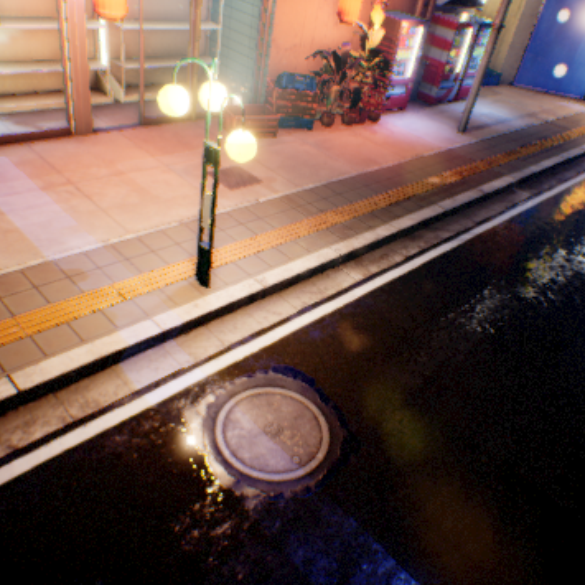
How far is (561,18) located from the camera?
637 inches

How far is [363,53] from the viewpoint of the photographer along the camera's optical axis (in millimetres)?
10947

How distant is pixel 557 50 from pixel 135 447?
18263 millimetres

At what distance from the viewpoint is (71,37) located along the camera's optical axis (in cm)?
787

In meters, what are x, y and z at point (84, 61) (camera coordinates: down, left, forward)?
(-3.50, 3.13, 8.19)

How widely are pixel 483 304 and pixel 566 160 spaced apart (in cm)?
733

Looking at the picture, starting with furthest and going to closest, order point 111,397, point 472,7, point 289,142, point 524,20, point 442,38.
point 524,20 → point 472,7 → point 442,38 → point 289,142 → point 111,397

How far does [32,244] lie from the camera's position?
20.5 ft

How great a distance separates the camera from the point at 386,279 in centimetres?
723

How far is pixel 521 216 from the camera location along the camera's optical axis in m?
9.66

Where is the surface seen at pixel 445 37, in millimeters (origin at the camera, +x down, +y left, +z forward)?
(-6392, -3864, 12955)

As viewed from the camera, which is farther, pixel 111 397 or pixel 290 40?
pixel 290 40

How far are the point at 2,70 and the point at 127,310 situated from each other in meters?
5.77

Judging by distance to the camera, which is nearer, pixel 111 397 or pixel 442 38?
pixel 111 397

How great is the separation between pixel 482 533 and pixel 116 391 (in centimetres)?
345

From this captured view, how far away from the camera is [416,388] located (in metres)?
5.61

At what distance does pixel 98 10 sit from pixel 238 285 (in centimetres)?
434

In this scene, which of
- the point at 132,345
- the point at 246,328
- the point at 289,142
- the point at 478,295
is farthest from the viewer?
the point at 289,142

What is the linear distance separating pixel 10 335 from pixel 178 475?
2.12 meters

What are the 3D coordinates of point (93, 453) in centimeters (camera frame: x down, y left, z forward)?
(133, 162, 445)

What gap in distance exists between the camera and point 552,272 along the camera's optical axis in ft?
26.7

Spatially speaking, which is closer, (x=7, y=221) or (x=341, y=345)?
(x=341, y=345)

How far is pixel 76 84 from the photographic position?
326 inches
